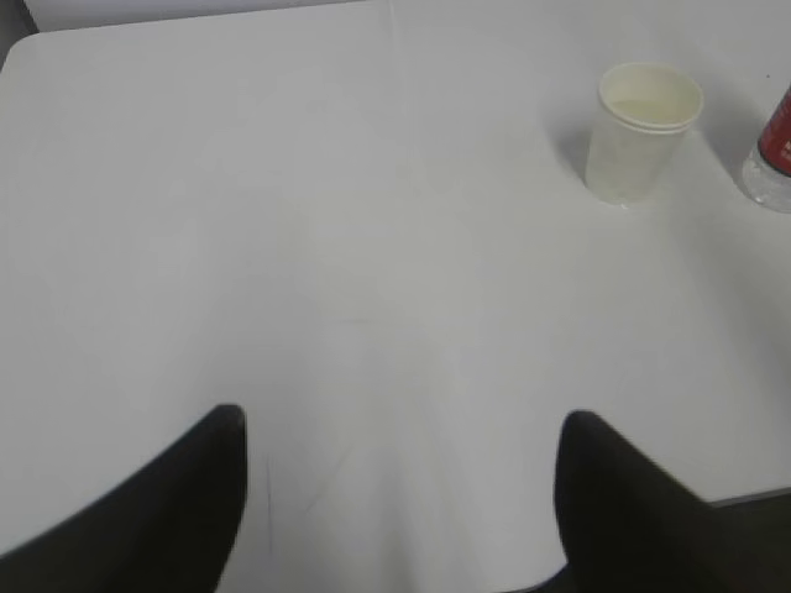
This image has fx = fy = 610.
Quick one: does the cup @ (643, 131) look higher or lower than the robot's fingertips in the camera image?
higher

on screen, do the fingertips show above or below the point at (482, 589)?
above

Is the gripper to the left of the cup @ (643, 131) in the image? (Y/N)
Y

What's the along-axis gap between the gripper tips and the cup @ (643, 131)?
about 29.3 cm

